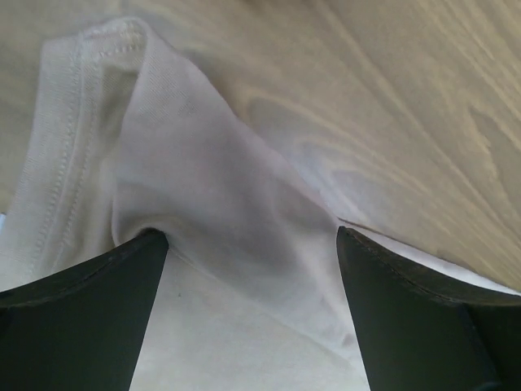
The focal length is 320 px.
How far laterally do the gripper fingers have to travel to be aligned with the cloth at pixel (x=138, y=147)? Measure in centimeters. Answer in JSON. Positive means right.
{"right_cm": -4.7}
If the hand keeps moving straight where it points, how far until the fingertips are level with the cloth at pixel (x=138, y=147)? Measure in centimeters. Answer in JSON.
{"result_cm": 2.2}
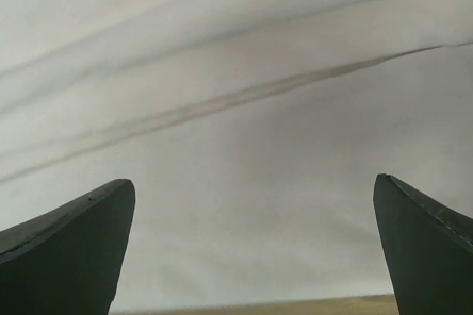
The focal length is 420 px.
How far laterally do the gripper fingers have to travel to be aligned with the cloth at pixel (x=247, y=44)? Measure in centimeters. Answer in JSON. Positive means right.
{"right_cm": -0.4}
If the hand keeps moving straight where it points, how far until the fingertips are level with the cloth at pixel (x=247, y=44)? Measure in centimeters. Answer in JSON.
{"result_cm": 7.6}
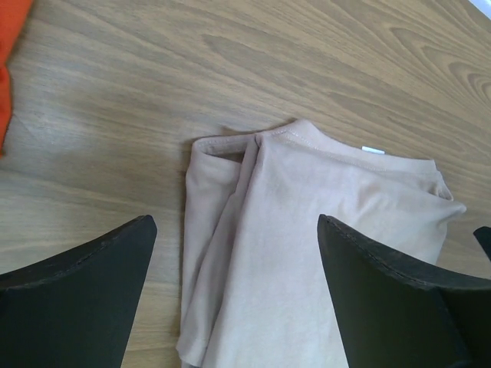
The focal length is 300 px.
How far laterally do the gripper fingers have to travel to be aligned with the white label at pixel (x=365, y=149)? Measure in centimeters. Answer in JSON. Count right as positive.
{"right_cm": 11.7}
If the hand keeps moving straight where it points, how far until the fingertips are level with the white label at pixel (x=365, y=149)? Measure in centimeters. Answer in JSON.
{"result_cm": 12.4}
